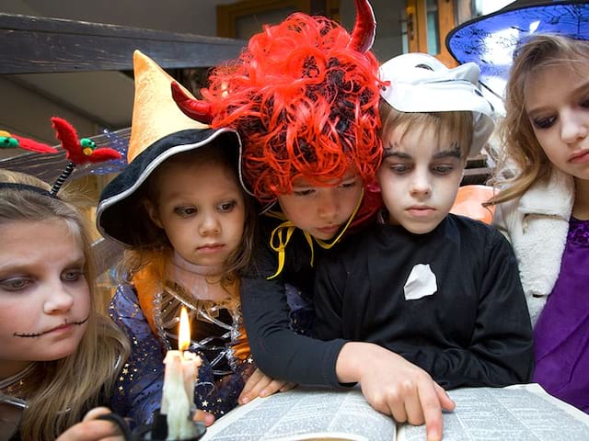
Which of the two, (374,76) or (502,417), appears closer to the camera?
(502,417)

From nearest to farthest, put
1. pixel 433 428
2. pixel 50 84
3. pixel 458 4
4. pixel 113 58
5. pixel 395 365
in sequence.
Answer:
pixel 433 428 < pixel 395 365 < pixel 113 58 < pixel 458 4 < pixel 50 84

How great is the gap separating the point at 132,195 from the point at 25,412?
380 mm

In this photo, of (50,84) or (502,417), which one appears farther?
(50,84)

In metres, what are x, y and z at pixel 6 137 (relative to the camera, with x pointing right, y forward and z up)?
(-0.47, 0.81, 0.14)

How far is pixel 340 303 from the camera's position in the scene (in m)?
0.87

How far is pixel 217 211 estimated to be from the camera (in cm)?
83

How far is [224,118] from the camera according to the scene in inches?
29.8

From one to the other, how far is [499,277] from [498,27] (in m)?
0.44

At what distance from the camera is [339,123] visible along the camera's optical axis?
72 centimetres

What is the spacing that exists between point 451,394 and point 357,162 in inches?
14.3

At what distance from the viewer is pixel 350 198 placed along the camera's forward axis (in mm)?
808

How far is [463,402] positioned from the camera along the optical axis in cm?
66

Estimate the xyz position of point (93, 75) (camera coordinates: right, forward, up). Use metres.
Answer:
(-1.28, 3.13, 0.92)

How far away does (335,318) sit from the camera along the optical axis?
2.86 feet

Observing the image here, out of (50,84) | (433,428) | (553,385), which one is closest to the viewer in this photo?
(433,428)

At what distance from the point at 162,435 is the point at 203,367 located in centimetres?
58

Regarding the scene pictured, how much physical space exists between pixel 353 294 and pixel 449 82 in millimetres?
382

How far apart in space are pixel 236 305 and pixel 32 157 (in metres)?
0.71

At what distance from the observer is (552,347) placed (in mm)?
840

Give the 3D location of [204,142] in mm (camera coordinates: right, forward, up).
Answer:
(-133, 730, 116)

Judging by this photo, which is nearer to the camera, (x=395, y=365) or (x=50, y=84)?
(x=395, y=365)

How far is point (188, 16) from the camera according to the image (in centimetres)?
320
